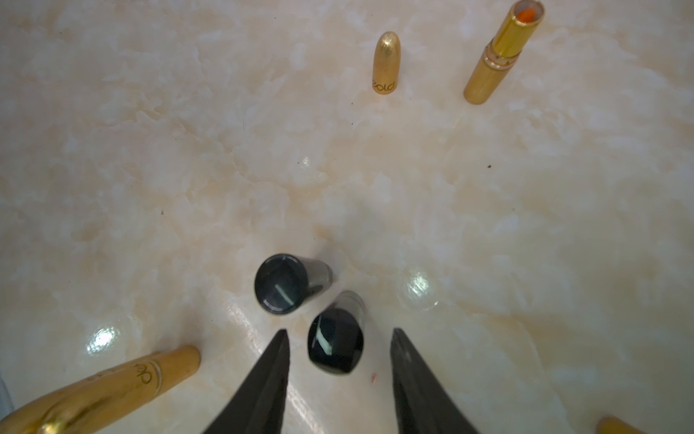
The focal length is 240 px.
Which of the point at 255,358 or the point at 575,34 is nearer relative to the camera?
the point at 255,358

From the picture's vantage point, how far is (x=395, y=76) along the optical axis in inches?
6.80

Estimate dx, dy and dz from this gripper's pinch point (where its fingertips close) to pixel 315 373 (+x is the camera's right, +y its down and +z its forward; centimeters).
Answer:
(-1.5, 4.3, 5.2)

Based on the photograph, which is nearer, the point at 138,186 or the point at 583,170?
the point at 583,170

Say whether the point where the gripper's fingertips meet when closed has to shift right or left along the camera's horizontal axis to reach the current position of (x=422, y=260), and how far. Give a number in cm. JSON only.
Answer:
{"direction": "right", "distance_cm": 5.3}

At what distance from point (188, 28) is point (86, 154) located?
0.446 ft

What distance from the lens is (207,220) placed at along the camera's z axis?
178 millimetres

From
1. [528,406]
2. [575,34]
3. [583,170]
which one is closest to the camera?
[528,406]

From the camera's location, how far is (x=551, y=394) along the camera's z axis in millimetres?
133

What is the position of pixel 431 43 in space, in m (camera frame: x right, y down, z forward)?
(0.073, -0.120, 0.191)

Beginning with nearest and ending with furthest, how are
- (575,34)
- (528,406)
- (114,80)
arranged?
(528,406), (575,34), (114,80)

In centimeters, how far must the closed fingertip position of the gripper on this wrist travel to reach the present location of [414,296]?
7.3

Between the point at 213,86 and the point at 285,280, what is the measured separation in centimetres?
19.0

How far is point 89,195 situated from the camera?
19.4 cm

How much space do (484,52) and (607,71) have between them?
10.5cm

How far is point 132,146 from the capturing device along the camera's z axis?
200 mm

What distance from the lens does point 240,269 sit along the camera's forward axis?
16.7 cm

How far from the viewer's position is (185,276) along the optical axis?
0.170 meters

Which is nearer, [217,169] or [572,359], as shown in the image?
[572,359]

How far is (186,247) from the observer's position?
0.573 ft

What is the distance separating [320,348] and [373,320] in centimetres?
7.6

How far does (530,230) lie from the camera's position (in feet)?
0.501

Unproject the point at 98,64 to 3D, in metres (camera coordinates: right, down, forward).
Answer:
(-0.224, -0.124, 0.225)

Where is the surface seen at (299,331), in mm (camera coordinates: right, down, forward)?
(-25, 73, 154)

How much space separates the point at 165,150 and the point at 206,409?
175 mm

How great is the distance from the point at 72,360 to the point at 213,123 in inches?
7.19

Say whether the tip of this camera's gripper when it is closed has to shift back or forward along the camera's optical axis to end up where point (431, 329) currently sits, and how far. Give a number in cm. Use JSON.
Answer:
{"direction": "forward", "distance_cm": 5.1}
